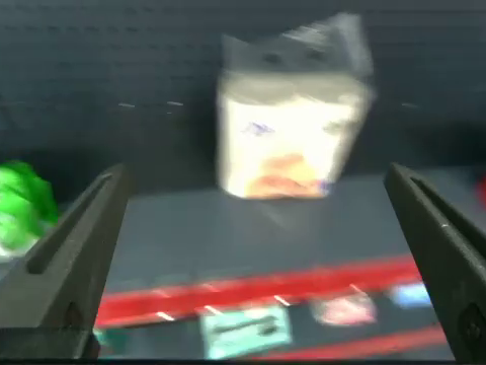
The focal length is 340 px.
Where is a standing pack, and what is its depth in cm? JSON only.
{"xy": [292, 116], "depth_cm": 37.5}
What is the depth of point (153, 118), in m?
0.574
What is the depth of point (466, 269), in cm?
8.3
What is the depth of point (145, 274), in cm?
40.3
